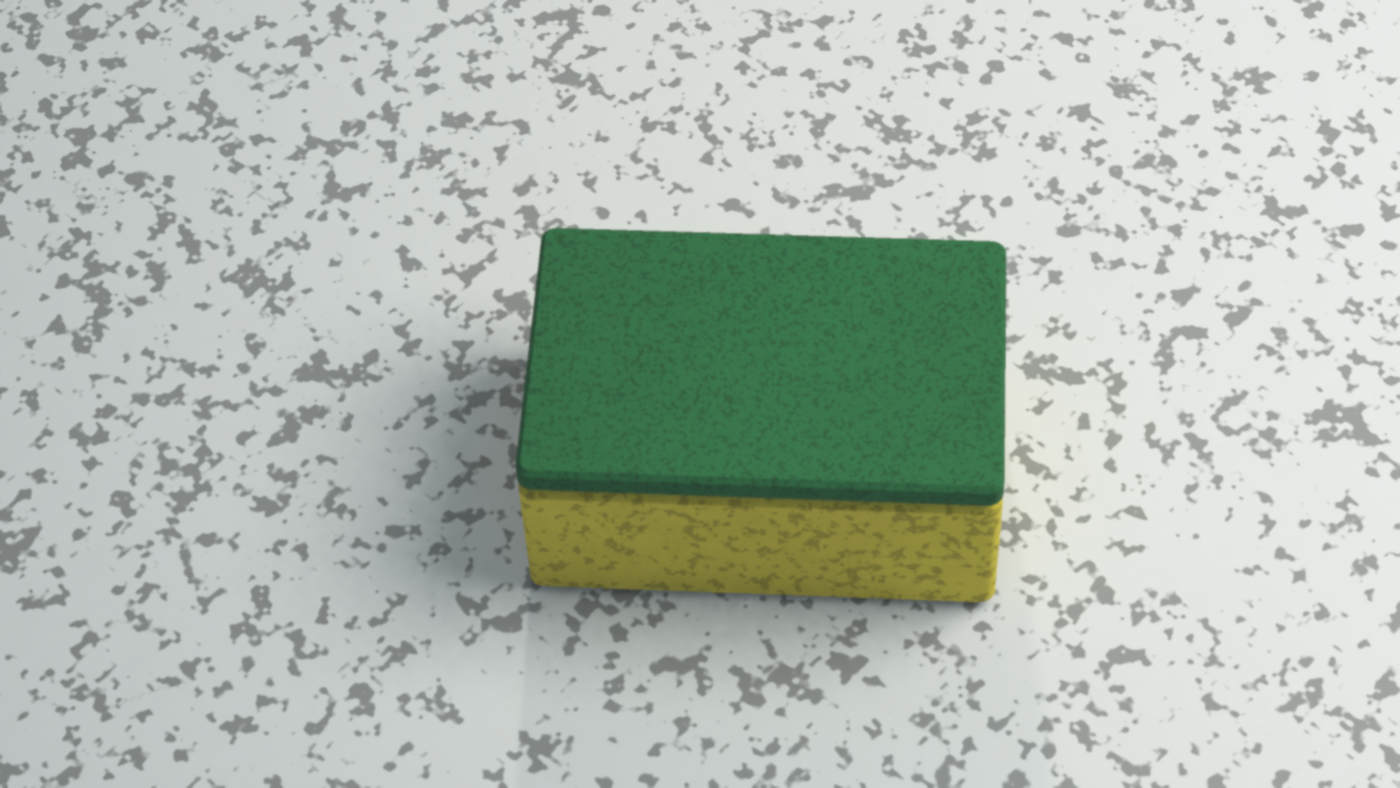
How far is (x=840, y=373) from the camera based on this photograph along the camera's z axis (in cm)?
58.6

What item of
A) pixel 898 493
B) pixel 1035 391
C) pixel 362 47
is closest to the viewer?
pixel 898 493

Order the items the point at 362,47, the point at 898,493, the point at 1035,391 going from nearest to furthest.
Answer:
the point at 898,493, the point at 1035,391, the point at 362,47

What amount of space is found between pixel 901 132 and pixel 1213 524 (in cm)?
11.4

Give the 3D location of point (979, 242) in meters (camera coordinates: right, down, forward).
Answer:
(0.053, -0.029, 0.603)

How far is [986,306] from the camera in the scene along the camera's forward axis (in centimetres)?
59.4

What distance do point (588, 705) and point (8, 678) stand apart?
4.31 inches

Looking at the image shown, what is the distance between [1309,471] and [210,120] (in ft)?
0.790

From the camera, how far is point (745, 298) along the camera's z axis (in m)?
0.597

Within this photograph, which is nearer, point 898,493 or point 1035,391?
point 898,493

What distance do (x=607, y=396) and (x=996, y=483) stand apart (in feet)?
0.239

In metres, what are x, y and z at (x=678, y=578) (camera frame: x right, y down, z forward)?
(-0.004, 0.035, 0.601)

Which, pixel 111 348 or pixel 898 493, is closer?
pixel 898 493

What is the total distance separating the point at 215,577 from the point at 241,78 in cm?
12.6

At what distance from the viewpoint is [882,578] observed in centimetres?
59.7

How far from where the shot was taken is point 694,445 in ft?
1.896

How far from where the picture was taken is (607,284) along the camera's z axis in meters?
0.600

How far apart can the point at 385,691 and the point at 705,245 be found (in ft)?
0.338

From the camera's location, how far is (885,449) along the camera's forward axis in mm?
576

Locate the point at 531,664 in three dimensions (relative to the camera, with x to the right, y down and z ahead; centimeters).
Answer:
(-3.2, 5.1, 59.9)

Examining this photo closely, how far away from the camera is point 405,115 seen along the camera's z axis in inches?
26.66

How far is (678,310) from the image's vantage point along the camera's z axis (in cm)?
59.6
